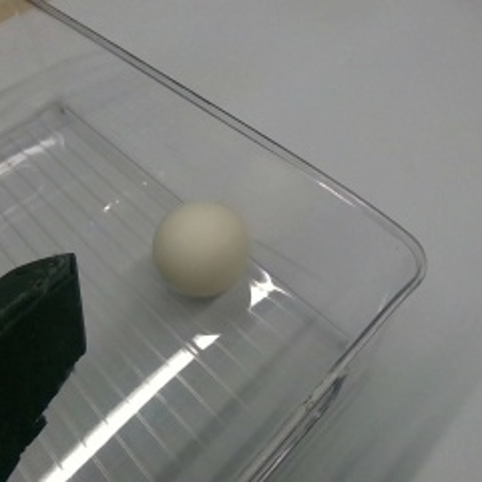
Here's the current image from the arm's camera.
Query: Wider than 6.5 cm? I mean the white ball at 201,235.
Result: no
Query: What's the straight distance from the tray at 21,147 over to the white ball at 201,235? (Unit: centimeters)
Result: around 15.2 cm
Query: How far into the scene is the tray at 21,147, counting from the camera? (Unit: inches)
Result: around 10.4 in
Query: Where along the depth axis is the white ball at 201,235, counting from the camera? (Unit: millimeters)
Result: around 187 mm
